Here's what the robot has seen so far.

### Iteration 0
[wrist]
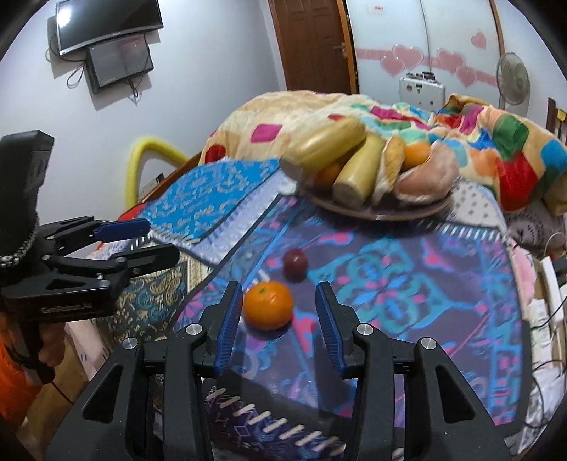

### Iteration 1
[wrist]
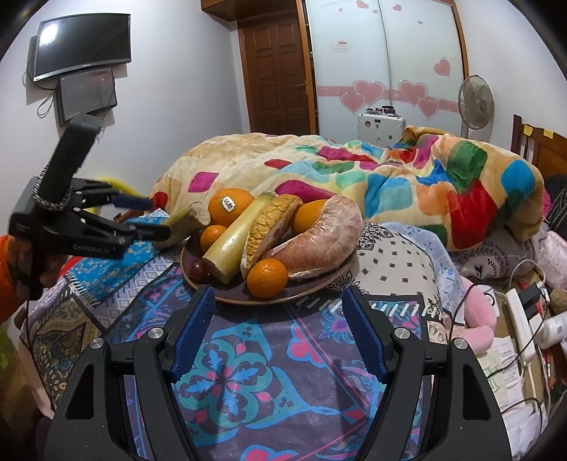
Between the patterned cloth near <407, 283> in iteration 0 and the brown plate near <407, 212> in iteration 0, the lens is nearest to the patterned cloth.
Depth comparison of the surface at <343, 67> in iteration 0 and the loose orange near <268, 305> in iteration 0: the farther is the surface at <343, 67> in iteration 0.
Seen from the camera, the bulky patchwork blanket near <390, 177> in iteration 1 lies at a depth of 0.50m.
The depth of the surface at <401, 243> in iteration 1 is 0.22m.
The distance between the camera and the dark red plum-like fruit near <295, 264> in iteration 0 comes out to 0.16m.
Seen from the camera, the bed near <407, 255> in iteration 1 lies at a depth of 0.20m.
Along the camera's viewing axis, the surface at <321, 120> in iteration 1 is 1.78m out.
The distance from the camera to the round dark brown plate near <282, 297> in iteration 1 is 0.16m.
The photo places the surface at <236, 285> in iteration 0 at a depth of 0.11m.
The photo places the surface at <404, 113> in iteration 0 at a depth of 0.72m.
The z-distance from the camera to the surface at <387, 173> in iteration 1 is 0.50m.
